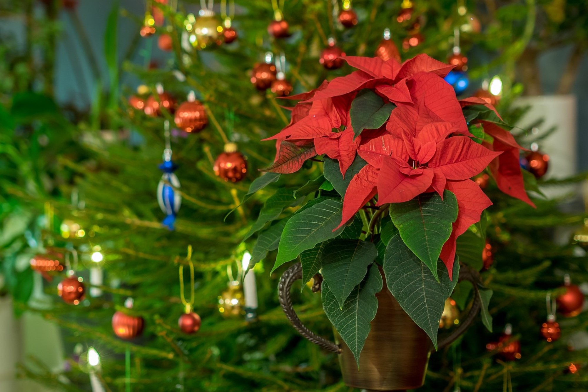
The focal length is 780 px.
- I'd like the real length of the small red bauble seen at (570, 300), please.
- roughly 6.7 centimetres
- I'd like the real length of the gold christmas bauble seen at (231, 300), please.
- roughly 6.0 centimetres
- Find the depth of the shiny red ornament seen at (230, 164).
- roughly 118.8 centimetres
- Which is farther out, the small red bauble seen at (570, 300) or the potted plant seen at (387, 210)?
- the small red bauble
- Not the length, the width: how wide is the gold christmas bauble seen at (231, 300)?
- roughly 4.2 centimetres
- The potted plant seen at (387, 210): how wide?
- roughly 37.2 centimetres
